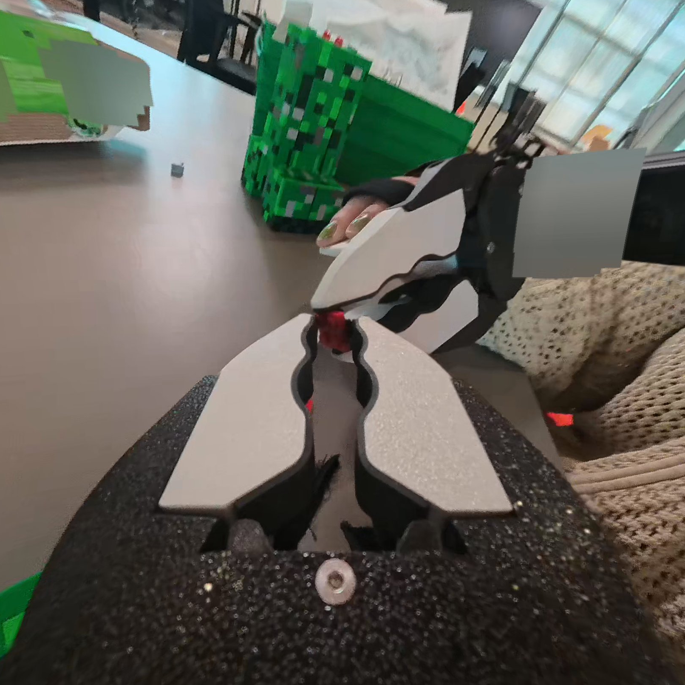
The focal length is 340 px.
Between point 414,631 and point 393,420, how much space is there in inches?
1.64

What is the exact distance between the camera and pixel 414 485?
67 millimetres

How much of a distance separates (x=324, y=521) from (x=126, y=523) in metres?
0.116

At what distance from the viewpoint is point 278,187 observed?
0.306 meters

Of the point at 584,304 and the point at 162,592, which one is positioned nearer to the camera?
the point at 162,592

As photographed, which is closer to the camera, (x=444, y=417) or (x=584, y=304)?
(x=444, y=417)

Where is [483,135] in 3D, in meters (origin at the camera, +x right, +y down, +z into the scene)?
(1.834, -2.712, 4.586)

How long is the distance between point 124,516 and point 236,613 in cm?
2.9

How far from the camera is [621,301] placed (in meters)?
0.318

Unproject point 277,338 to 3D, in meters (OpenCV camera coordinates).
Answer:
(-0.022, -0.001, 0.111)

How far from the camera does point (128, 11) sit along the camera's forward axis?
340.5cm

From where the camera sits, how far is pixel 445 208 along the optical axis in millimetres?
161

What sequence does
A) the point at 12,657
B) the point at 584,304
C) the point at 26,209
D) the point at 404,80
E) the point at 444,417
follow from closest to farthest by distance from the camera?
1. the point at 12,657
2. the point at 444,417
3. the point at 26,209
4. the point at 584,304
5. the point at 404,80

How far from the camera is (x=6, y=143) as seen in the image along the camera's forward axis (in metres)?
0.239

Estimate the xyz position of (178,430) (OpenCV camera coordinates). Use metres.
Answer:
(-0.038, 0.020, 0.077)

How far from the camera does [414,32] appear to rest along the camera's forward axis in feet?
1.528

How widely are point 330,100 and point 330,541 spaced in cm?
32.8

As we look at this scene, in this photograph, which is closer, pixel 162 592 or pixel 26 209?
pixel 162 592

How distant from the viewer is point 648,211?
0.493 ft

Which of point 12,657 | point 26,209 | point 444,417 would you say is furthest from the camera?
point 26,209

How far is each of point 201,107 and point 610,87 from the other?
679.2cm

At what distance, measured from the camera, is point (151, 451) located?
7.2 centimetres

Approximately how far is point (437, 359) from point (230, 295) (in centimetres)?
17.4
